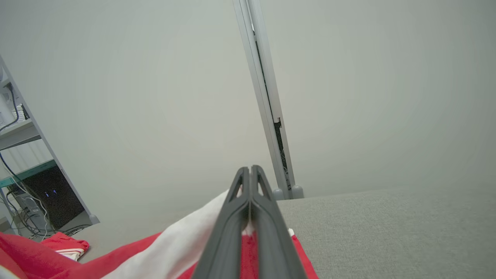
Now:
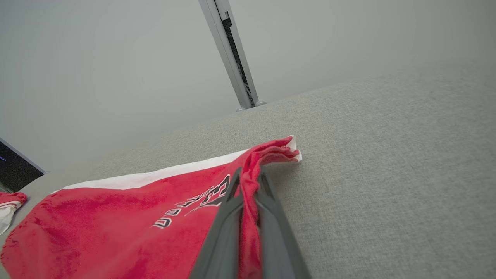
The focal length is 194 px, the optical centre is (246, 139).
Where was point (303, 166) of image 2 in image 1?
[350, 278]
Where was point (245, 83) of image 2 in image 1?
[285, 169]
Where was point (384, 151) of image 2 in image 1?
[420, 277]
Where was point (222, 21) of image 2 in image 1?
[274, 123]
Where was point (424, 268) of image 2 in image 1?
out of view
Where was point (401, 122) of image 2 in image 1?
[435, 249]
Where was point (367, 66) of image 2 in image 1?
[402, 169]
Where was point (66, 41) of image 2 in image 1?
[151, 120]
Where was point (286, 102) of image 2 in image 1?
[328, 204]
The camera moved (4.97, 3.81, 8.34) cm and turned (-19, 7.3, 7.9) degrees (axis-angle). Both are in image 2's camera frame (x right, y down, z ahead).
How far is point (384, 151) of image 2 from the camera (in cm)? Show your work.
Same point in image 1: (420, 277)
Lens distortion: too large to triangulate
Estimated depth: about 18.1 cm
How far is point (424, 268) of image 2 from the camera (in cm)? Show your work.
Same point in image 1: out of view, so can't triangulate
Estimated depth: about 10.9 cm
